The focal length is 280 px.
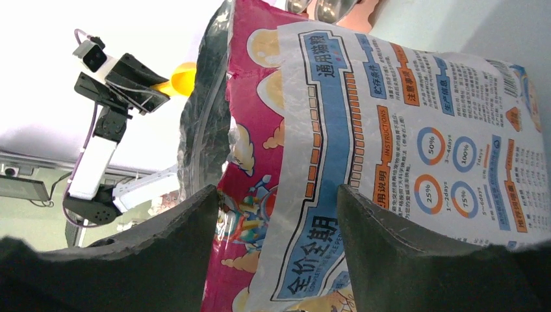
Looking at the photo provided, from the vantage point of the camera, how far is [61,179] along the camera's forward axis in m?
0.934

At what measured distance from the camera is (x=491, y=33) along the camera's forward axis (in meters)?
0.343

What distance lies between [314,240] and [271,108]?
0.247ft

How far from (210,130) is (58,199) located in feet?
3.190

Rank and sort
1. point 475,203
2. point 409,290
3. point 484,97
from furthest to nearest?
point 484,97, point 475,203, point 409,290

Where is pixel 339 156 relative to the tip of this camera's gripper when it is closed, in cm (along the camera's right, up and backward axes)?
(3.4, 1.8, -0.2)

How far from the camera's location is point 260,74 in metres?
0.165

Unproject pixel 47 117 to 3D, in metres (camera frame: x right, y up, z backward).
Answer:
(-0.711, 0.119, -0.855)

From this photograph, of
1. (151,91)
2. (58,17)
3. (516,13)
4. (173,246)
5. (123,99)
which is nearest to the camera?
(173,246)

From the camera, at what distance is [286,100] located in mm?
156

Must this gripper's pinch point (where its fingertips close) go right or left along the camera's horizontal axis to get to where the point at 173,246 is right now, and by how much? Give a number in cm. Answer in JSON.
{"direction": "left", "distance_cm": 3.1}

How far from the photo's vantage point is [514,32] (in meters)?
0.322

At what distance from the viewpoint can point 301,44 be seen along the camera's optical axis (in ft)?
0.613

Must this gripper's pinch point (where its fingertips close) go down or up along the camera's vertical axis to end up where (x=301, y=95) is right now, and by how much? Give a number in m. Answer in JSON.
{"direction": "up", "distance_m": 0.053}

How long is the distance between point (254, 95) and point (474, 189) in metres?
0.162

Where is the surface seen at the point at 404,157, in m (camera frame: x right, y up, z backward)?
(0.076, -0.001, -0.168)

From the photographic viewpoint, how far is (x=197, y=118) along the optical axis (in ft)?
0.841

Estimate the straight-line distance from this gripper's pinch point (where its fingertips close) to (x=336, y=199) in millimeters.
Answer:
33

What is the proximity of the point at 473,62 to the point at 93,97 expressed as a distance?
25.08 inches

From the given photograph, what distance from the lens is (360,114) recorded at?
0.165 metres

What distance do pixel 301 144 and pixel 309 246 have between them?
0.056 metres

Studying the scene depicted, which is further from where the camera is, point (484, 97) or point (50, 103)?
point (50, 103)

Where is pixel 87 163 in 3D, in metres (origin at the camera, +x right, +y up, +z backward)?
(-0.440, -0.016, -0.640)

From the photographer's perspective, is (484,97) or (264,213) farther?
(484,97)

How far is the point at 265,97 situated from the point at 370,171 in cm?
7.2

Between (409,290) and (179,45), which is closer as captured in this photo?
(409,290)

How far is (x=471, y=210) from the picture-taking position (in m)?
0.183
